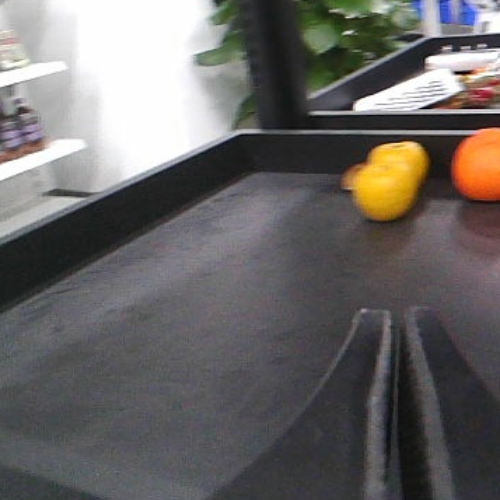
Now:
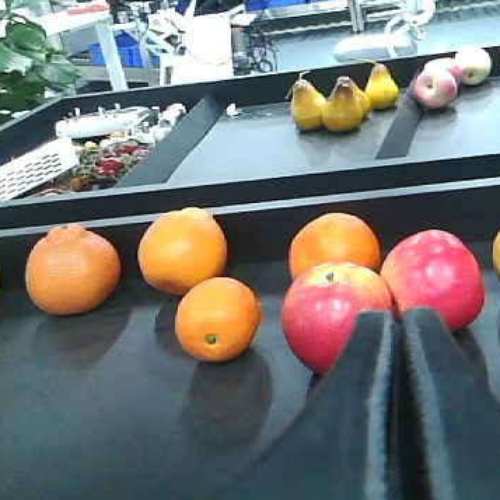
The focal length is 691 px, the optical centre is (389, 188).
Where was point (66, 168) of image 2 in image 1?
[452, 92]
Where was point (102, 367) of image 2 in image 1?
out of view
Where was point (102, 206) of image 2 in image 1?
out of view
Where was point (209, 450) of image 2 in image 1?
out of view
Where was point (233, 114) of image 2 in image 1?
out of view
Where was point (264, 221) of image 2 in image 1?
out of view
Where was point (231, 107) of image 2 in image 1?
out of view
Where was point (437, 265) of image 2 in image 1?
out of view
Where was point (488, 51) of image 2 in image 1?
out of view
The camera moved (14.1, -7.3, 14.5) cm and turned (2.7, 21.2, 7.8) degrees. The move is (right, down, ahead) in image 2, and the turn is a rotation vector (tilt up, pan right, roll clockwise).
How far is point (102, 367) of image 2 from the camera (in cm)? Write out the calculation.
Match in image 1: out of view, so can't triangulate
Depth ≈ 67.2 cm
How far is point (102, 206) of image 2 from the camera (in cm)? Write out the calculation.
Match in image 1: out of view, so can't triangulate
Depth ≈ 92.8 cm
